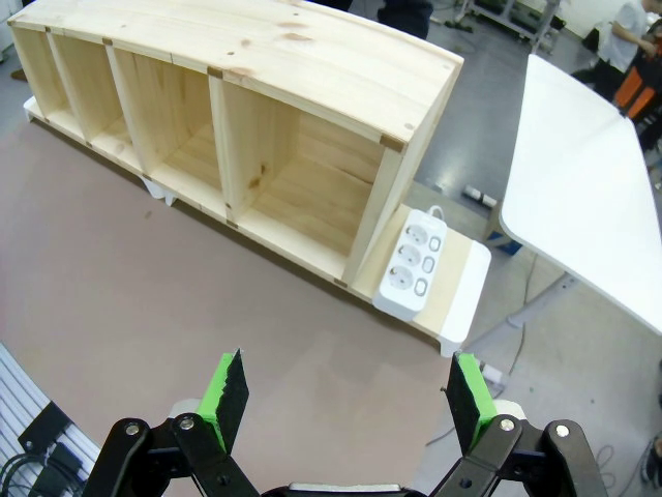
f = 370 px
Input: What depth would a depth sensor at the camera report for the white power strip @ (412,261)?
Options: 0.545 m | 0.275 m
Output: 0.545 m
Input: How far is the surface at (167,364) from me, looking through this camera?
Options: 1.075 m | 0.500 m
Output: 0.500 m
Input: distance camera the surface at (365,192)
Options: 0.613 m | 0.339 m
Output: 0.613 m
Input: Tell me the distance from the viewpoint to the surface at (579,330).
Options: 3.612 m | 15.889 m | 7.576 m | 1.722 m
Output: 1.722 m
